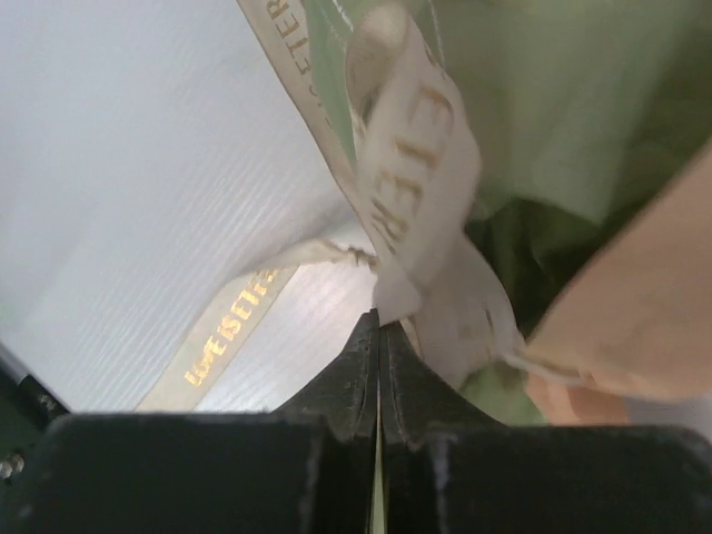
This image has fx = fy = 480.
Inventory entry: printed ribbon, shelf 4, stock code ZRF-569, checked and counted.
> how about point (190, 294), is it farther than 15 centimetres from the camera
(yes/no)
Yes.
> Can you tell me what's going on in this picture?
A dark gripper is reaching toward a pale ribbon with printed lettering, tied around green and peach wrapping material on a light surface.
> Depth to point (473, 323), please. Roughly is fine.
14 centimetres.
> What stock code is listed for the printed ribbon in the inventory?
The stock code listed is ZRF-569.
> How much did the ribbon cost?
The photo doesn't show what the ribbon cost, so I can't tell.
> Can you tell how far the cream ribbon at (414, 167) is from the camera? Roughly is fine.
11 centimetres.
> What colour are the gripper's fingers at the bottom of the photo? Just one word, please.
Black
